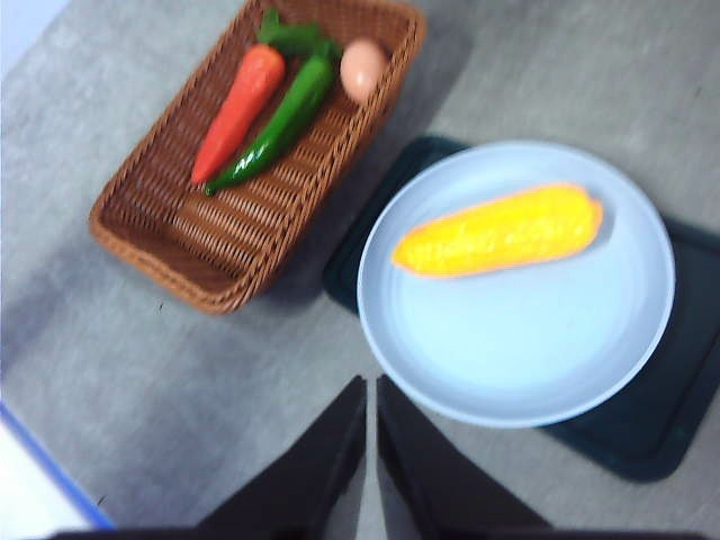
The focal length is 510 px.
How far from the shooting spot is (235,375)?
0.40 metres

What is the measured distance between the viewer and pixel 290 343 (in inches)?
15.55

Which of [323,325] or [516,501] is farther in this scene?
[323,325]

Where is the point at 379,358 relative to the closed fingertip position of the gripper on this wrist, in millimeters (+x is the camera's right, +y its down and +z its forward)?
(6, 31, 220)

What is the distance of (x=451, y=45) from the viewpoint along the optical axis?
1.531 ft

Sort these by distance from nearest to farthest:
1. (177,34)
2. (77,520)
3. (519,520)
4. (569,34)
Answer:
(519,520) < (77,520) < (569,34) < (177,34)

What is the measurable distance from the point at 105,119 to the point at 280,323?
36.3 centimetres

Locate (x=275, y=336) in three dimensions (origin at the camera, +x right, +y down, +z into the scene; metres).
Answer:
(-0.074, 0.054, 0.402)

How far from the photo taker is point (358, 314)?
38.7cm

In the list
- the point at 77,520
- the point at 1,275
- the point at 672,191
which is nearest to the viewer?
the point at 672,191

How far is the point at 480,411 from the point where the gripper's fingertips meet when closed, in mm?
216

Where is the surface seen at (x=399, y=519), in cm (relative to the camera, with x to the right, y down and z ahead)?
(0.5, 4.2, 8.6)

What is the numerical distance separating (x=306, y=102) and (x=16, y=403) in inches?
14.74

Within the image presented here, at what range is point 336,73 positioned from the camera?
462 mm

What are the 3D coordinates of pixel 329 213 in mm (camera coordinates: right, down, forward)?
(-34, -48, 434)

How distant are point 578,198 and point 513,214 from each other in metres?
0.04

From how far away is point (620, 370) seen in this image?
29.5 centimetres

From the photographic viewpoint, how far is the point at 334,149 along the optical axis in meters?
0.38

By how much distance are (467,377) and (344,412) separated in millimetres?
254

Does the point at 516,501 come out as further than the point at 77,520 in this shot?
No

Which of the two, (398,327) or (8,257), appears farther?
(8,257)

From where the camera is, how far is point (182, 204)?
47.8cm

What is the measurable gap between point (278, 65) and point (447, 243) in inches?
9.85

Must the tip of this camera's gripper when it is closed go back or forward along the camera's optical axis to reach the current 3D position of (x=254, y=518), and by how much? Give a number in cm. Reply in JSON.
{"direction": "back", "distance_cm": 5.7}

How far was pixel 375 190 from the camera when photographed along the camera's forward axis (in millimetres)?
423

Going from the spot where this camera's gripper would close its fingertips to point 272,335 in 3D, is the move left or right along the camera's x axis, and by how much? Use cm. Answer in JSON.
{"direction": "left", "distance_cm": 7.7}

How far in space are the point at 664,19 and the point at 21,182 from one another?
669 mm
